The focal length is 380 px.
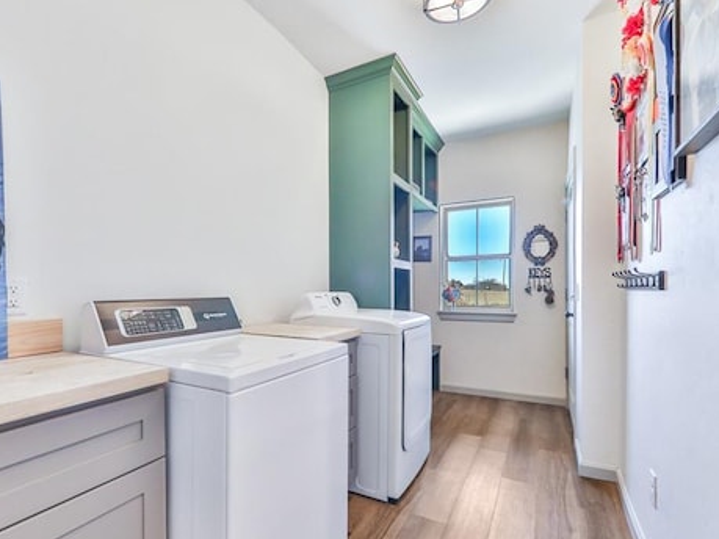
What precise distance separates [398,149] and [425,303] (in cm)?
180

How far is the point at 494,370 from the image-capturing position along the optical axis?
12.9 ft

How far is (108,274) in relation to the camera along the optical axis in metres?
1.33

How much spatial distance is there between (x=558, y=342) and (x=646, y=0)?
9.39 feet

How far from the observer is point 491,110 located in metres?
3.48

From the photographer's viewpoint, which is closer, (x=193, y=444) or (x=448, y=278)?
(x=193, y=444)

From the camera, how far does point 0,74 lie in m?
1.07

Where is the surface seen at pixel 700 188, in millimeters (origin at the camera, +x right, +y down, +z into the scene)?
(901, -212, 1114)

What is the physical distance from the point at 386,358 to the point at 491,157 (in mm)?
2870

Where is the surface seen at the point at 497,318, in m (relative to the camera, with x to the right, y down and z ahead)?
(1.35, 0.50, 3.94)

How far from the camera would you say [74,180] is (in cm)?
124

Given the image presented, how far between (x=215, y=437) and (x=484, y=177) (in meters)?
3.77

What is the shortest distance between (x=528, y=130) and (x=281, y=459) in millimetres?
3856

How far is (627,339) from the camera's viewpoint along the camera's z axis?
6.85 ft

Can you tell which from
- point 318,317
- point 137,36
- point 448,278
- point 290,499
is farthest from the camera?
point 448,278

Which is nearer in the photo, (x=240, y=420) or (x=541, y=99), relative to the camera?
(x=240, y=420)

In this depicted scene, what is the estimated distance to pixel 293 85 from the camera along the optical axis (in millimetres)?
2494

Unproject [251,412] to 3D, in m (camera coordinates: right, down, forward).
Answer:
(-0.29, 0.38, 0.98)

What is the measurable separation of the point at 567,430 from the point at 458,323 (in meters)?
1.37

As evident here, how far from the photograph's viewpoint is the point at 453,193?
4.19m

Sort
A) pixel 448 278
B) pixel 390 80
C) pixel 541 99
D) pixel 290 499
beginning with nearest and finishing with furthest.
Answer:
pixel 290 499
pixel 390 80
pixel 541 99
pixel 448 278

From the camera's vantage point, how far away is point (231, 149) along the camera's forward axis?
1950 mm

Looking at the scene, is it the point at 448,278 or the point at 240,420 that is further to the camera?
the point at 448,278
